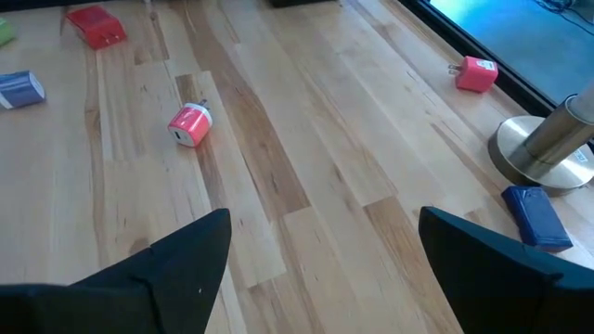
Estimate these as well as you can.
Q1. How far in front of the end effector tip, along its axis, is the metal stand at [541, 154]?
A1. 197 millimetres.

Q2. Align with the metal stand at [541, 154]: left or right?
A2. Right.

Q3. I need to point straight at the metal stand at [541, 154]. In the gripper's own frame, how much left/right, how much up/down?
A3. 233 millimetres right; 41 millimetres down.

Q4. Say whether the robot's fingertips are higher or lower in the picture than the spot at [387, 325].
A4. Higher.

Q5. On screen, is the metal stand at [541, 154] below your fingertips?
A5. No.

